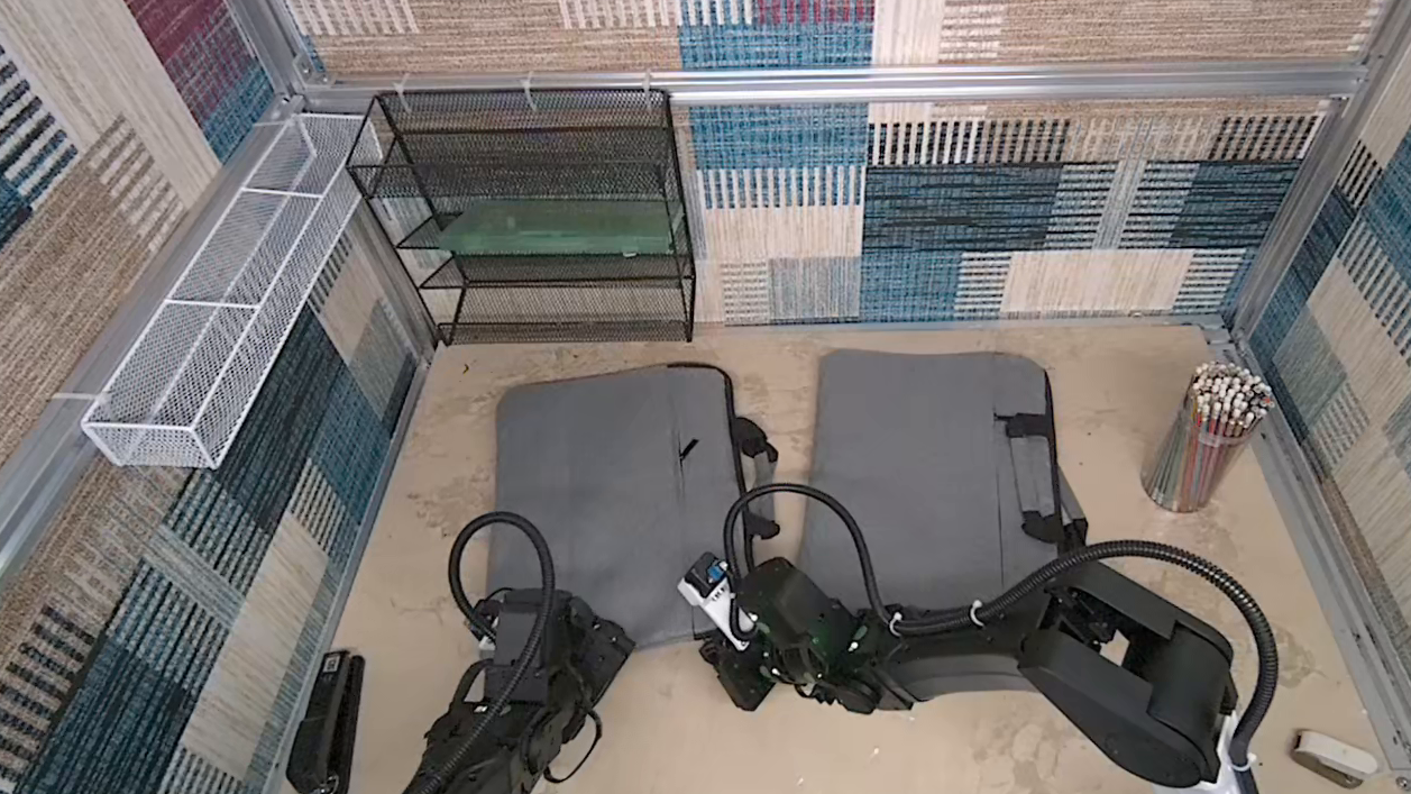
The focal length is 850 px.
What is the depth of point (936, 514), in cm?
98.5
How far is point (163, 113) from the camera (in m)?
0.77
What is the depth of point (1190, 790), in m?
0.54
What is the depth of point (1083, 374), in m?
1.21
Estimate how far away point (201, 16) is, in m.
0.82
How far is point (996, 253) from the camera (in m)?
1.19
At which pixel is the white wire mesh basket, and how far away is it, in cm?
(172, 395), 71.3 cm
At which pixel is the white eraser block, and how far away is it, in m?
(1341, 763), 0.817 m
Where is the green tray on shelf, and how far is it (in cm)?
(564, 229), 95.1 cm
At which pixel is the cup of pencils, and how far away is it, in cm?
(1222, 404), 90.0 cm
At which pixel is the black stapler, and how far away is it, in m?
(339, 694), 0.876 m
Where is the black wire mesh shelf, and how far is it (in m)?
(523, 215), 0.996 m
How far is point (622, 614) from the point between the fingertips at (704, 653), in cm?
10.1
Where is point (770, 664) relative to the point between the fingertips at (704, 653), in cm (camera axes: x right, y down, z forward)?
7.6, -2.3, -11.9
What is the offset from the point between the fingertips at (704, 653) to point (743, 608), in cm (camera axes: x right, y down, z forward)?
5.5, -8.9, -17.8
